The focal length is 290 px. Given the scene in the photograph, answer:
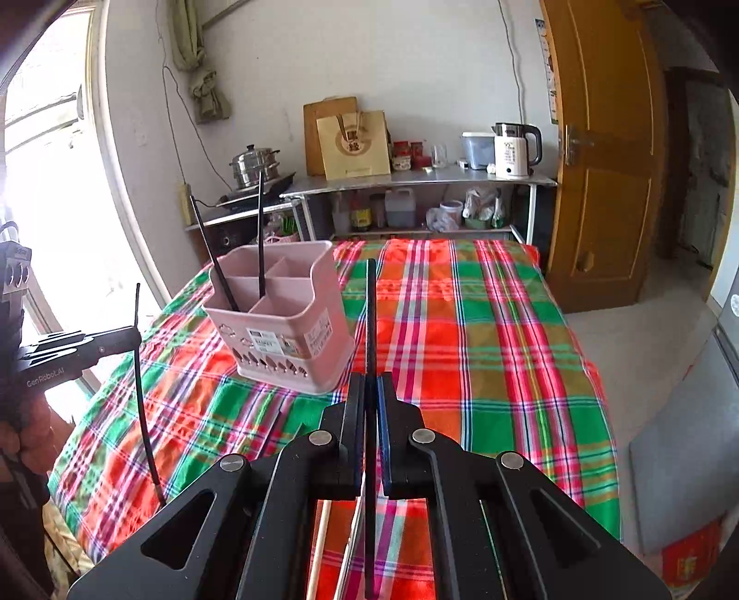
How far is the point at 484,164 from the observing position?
3.718 ft

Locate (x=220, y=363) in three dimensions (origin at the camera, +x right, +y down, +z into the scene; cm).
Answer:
(-20.9, 7.7, 36.2)

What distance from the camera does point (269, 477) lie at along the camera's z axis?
65 mm

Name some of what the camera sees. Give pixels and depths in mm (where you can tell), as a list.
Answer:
- pink divided basket (281,318): 246 mm
- wooden door (600,161)
- plaid table (485,333): 339 mm

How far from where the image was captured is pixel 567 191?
36.22 inches

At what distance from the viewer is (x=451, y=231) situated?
1.405 m

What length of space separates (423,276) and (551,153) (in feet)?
4.678

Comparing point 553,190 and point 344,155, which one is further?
point 344,155

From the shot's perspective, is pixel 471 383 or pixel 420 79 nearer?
pixel 471 383

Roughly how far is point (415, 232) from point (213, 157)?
1335mm

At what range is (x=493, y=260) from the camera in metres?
0.479

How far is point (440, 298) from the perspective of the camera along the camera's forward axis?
0.417 metres

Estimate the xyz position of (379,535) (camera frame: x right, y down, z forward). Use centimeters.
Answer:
(1.0, 18.1, 17.4)

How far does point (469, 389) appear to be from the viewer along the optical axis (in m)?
0.276

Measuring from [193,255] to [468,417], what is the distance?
163.5 centimetres

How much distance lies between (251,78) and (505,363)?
1.885 m

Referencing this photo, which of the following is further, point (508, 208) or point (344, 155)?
point (508, 208)

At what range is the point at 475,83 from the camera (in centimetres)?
104.4
